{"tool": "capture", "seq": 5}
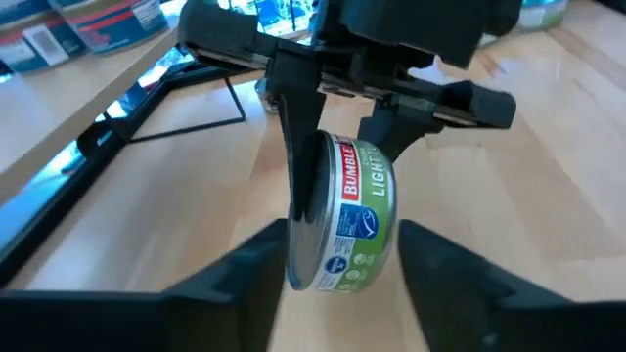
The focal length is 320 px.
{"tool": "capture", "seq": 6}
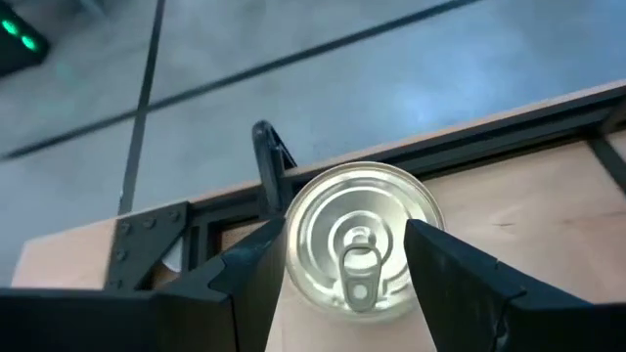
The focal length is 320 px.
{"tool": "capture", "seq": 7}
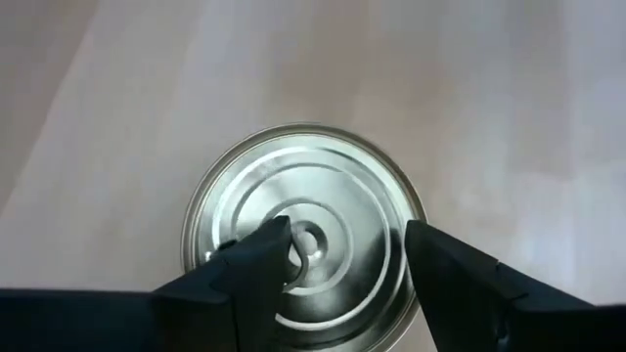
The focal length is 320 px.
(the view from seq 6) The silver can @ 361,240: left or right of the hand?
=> right
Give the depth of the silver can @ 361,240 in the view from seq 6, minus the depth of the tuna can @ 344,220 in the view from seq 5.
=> 2.6 cm
